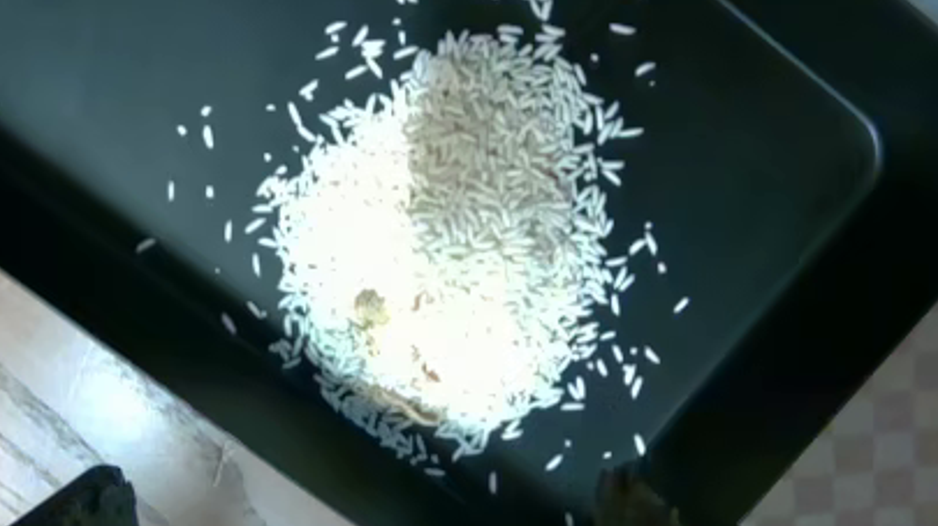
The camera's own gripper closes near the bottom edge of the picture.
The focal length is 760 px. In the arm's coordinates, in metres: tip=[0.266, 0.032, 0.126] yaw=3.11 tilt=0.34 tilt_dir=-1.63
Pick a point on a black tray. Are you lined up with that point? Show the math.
Black tray: at (830, 163)
Where the gripper would land: (352, 297)
Error right in the picture ≈ 0.142 m
Error up in the picture ≈ 0.041 m
Picture right, in the arm's axes = (cos(yaw), sin(yaw)) = (cos(3.11), sin(3.11)) = (-1.000, 0.032)
Picture up, in the arm's axes = (-sin(yaw), cos(yaw)) = (-0.032, -1.000)
Move = error right × picture right + error up × picture up = 0.142 × (-1.000, 0.032) + 0.041 × (-0.032, -1.000) = (-0.143, -0.036) m
Goal = tip + move = (0.266, 0.032) + (-0.143, -0.036) = (0.123, -0.004) m
Length of the move = √((-0.143)² + (-0.036)²) = 0.147 m
Lined up (within 0.02 m)? 0.147 ≥ 0.02, so no
